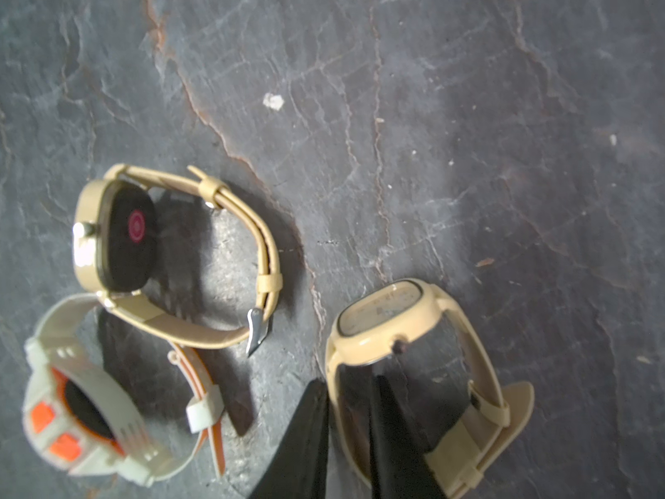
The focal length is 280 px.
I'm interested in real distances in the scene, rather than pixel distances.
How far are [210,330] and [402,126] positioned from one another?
100 millimetres

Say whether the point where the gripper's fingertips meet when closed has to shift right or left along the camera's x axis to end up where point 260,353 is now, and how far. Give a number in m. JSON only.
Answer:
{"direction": "left", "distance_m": 0.032}

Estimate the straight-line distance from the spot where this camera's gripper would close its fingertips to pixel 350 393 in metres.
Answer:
0.010

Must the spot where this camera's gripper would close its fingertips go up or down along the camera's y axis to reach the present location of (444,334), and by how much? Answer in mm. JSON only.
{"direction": "up", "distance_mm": 19}

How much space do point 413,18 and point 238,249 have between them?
11.0 cm

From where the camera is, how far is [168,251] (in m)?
0.112

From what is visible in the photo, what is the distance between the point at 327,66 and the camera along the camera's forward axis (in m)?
0.110

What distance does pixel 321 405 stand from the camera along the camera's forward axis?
84mm

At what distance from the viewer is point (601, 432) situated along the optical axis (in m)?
0.099

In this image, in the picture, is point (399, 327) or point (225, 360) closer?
point (399, 327)

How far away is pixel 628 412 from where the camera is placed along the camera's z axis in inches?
3.87

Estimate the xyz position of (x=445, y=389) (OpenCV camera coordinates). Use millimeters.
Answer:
(42, 48, 103)

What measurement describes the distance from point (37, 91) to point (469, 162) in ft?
0.578

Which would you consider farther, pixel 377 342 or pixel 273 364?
pixel 273 364

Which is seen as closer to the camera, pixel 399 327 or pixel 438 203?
pixel 399 327

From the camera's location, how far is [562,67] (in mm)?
103

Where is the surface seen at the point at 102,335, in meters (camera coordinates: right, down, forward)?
(-0.089, 0.031, 0.114)

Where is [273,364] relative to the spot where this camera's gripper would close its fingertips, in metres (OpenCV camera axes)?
(-0.027, -0.008, 0.012)

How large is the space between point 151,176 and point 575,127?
0.154 metres

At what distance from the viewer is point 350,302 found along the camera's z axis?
0.106m

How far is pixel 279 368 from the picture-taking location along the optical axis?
0.353 ft

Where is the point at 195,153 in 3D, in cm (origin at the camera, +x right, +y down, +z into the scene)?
(-5.4, -3.5, 11.3)

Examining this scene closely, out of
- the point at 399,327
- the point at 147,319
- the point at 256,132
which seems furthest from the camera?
the point at 256,132

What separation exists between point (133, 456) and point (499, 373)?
0.404 feet

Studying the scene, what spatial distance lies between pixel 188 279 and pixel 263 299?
38 mm

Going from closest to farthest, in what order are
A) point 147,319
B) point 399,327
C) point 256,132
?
point 399,327
point 147,319
point 256,132

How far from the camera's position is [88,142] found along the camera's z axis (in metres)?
0.116
